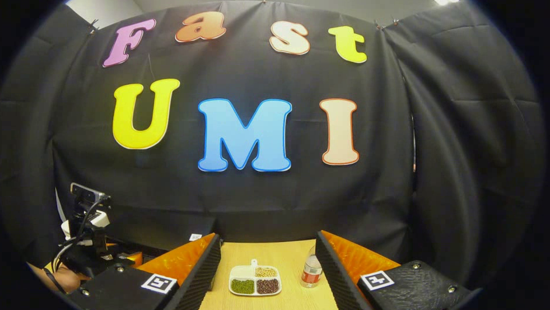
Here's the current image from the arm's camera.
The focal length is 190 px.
Operator: Q: distance between the surface at x=417, y=105 and the surface at x=361, y=124? Answer in a sentence.
Robot: A string stretched from the surface at x=417, y=105 to the surface at x=361, y=124 would measure 38 centimetres.
Operator: Where along the depth axis is the surface at x=361, y=124, counting from the camera? Answer in a sentence.
Robot: Relative to the camera, the surface at x=361, y=124 sits at a depth of 75 centimetres.
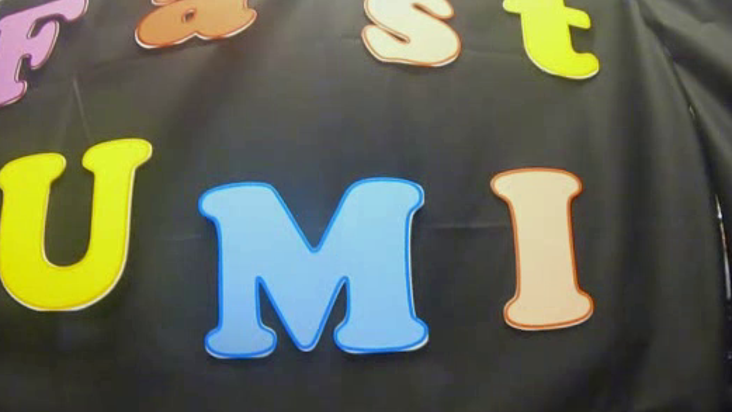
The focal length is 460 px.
Operator: Q: distance between the surface at x=295, y=378 and the surface at x=679, y=99? Answer in a sentence.
Robot: A string stretched from the surface at x=295, y=378 to the surface at x=679, y=99 would measure 104 centimetres.
Operator: Where along the depth axis is the surface at x=92, y=163, counting from the camera? Answer in a sentence.
Robot: Relative to the camera, the surface at x=92, y=163 sits at a depth of 66 centimetres.
